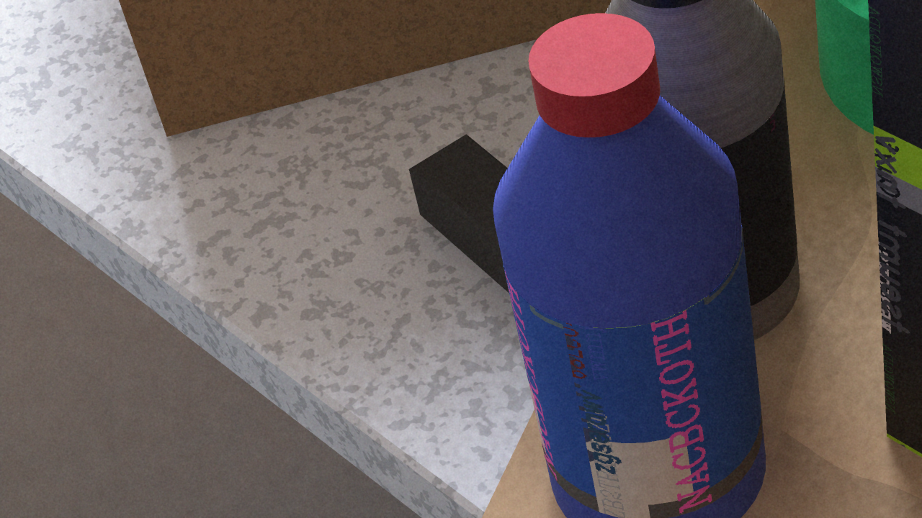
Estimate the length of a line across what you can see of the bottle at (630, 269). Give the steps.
True span ≈ 6.0 cm
Edges: (507, 283), (745, 256)
Span in the image = √((745 − 507)² + (283 − 256)²) = 240 px
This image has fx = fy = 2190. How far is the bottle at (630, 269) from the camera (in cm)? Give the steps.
Distance = focal length × true span ÷ span in the image = 2190 × 6.0 ÷ 240 = 54.8 cm
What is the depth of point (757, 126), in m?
0.598
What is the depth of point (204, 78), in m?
0.749
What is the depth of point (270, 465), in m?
1.460
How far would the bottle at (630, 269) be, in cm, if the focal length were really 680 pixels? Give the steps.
Distance = focal length × true span ÷ span in the image = 680 × 6.0 ÷ 240 = 17.0 cm
